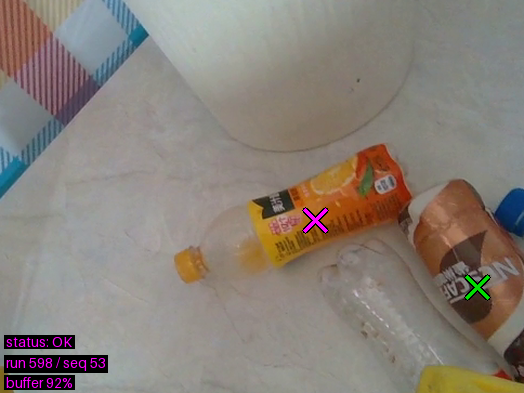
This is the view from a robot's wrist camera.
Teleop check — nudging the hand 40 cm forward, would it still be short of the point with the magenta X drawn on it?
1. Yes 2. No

2.

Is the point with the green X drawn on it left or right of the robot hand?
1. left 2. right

2.

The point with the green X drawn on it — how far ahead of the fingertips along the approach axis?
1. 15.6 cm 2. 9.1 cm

1.

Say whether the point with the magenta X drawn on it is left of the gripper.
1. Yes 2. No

2.

